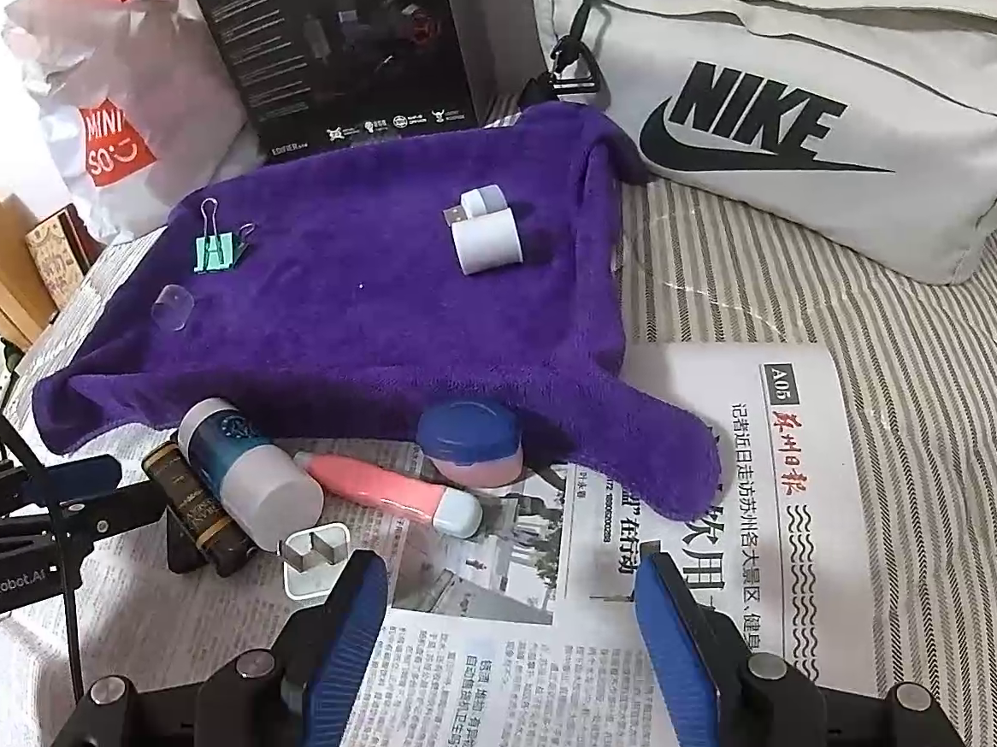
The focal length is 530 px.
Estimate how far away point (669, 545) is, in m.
0.178
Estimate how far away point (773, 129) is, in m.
0.213
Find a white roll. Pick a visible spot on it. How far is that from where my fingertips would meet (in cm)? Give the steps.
Where the fingertips would meet: at (516, 572), depth ≈ 12.9 cm
White roll: at (488, 241), depth ≈ 24.8 cm
Ahead = object depth - fingertip depth = 24.8 - 12.9 = 11.9 cm
Right of the fingertips ≈ -1.3 cm
Down from the fingertips ≈ -12.9 cm
Distance = √(ahead² + right² + down²) = √(11.9² + (-1.3)² + (-12.9)²) = 17.6 cm
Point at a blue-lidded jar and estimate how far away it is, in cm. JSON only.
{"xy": [469, 440], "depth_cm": 17.9}
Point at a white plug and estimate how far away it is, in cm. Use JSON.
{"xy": [317, 556], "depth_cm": 16.9}
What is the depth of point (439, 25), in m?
0.305
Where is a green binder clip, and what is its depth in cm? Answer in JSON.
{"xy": [217, 253], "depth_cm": 32.0}
